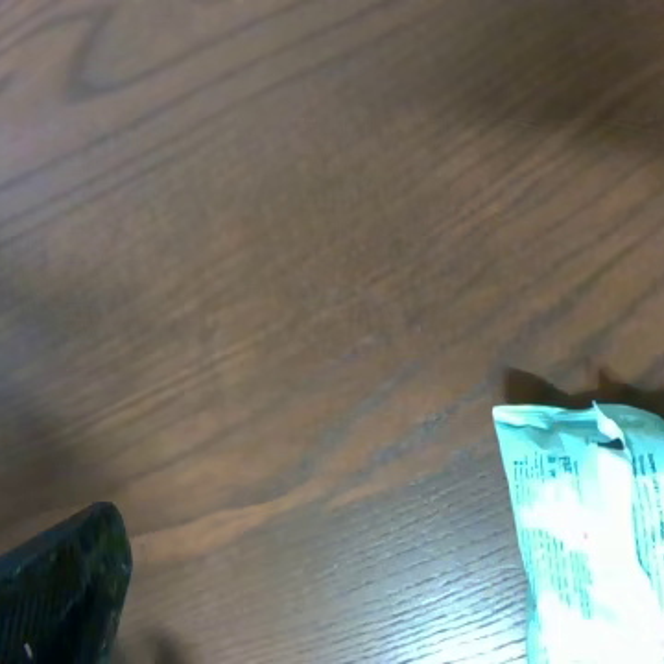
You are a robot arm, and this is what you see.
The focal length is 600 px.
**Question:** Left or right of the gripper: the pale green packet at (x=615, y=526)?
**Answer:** Right

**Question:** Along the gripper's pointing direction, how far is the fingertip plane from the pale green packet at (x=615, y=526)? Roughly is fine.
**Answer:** Around 10cm

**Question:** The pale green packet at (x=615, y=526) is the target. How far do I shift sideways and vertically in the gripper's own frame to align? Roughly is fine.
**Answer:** Right: 7cm, down: 9cm

